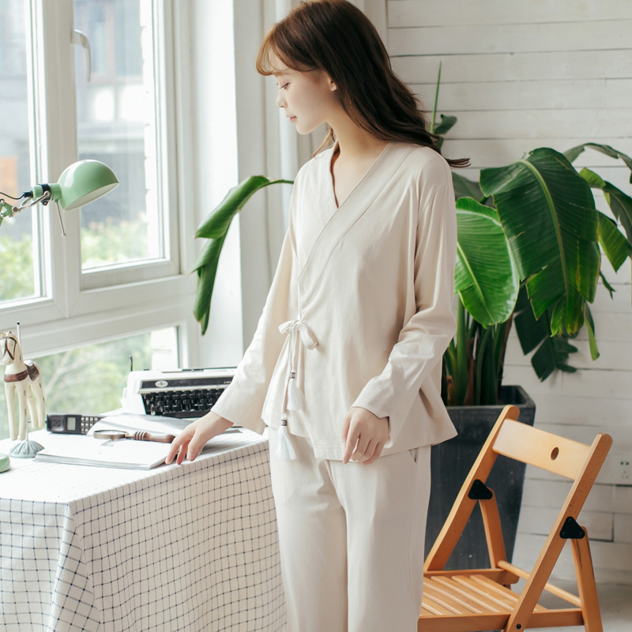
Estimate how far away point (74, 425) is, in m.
4.283
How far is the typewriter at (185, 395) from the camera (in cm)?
437.6
